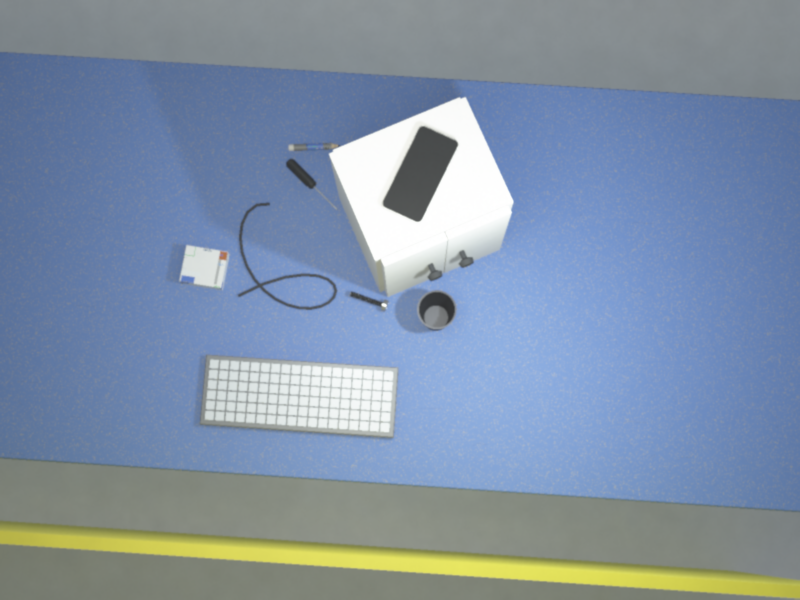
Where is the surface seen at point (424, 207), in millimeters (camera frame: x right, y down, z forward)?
(40, -153, 2163)

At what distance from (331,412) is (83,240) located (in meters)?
0.576

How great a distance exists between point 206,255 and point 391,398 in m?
0.437

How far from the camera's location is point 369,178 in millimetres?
2181

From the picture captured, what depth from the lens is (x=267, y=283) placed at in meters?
2.456

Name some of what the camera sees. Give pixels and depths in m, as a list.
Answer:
- keyboard [299, 396]: 2.411 m
- phone [420, 174]: 2.173 m

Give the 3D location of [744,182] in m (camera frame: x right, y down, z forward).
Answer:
(0.654, -0.223, 2.485)

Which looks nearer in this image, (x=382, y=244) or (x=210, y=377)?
(x=382, y=244)

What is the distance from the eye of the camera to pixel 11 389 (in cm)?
243.3

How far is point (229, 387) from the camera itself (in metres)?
2.412

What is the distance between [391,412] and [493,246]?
35.8 cm

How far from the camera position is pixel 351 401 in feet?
7.891

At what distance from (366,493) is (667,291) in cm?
93.8

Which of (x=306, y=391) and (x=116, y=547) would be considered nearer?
(x=116, y=547)

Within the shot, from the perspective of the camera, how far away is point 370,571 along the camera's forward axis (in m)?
2.996

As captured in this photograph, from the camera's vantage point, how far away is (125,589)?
9.826 ft

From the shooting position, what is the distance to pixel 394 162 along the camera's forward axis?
2.185 meters

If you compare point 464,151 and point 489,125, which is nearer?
point 464,151
